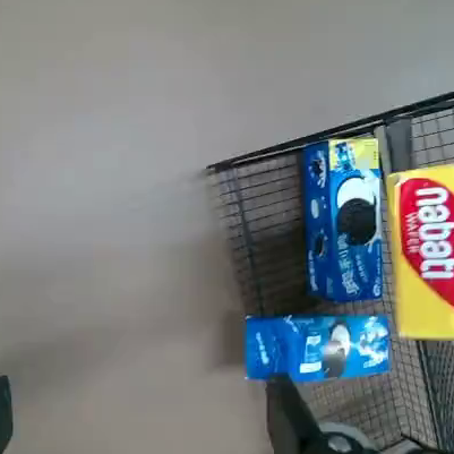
To be level with the blue packets at pixel 344,219, the gripper must still advance 31.2 centimetres.
Depth-wise, along the approach, the yellow boxes at pixel 438,251 lies in front of the fingers by 7.5 centimetres.
To line the gripper up with the yellow boxes at pixel 438,251, it should move 14.9 centimetres to the right and 3.2 centimetres up.
Lining my fingers up with the blue packets at pixel 344,219 takes a sideways move of 19.5 centimetres to the right.
